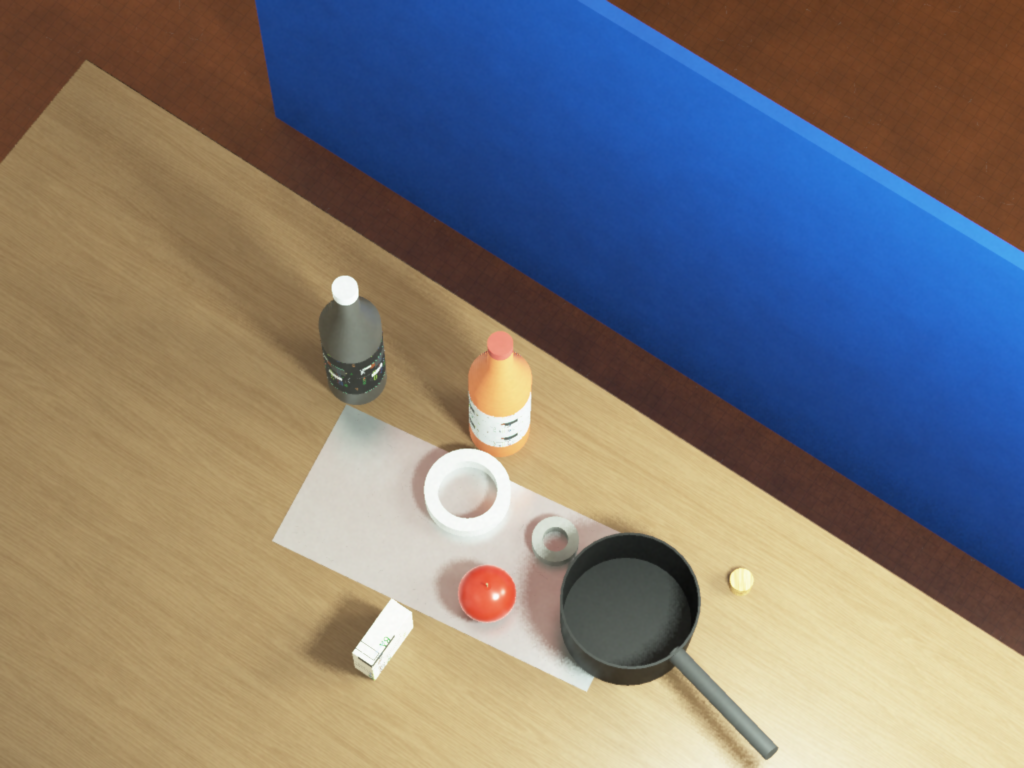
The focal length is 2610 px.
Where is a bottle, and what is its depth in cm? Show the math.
Location: (352, 345)
Edges: (321, 345), (382, 335)
Apparent span = √((382 - 321)² + (345 - 335)²) = 62 px
True span ≈ 7.5 cm
Distance = focal length · true span / apparent span = 2610 · 7.5 / 62 = 315.7 cm
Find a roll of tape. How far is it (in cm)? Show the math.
Location: (460, 462)
Edges: (467, 449), (467, 536)
Apparent span = 536 - 449 = 87 px
True span ≈ 11.2 cm
Distance = focal length · true span / apparent span = 2610 · 11.2 / 87 = 336.0 cm
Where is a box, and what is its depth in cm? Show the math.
Location: (382, 639)
Edges: (360, 670), (405, 608)
Apparent span = √((405 - 360)² + (670 - 608)²) = 77 px
True span ≈ 9.4 cm
Distance = focal length · true span / apparent span = 2610 · 9.4 / 77 = 318.6 cm
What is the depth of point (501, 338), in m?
3.033
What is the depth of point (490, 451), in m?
3.285
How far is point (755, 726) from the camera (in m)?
3.063
